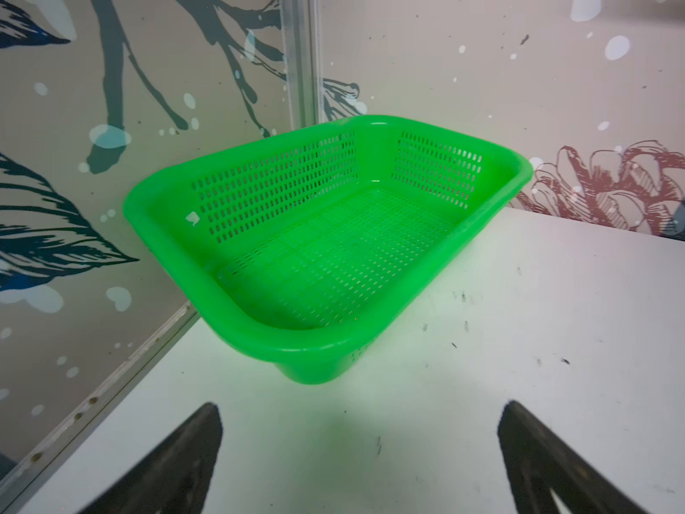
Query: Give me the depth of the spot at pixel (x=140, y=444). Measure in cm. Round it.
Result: Depth: 20 cm.
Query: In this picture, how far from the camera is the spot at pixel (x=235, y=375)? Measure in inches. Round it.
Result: Its depth is about 9 in.
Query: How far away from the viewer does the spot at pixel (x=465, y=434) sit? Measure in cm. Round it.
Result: That's 20 cm.
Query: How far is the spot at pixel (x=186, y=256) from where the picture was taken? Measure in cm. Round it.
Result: It's 19 cm away.
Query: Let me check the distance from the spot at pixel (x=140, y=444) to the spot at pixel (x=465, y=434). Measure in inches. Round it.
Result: Straight line: 9 in.
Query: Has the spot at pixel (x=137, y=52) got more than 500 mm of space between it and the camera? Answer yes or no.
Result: No.
